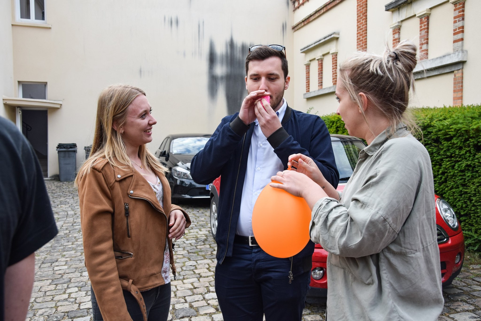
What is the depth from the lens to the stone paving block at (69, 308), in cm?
384.4
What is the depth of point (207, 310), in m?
3.801
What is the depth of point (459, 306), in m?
3.693
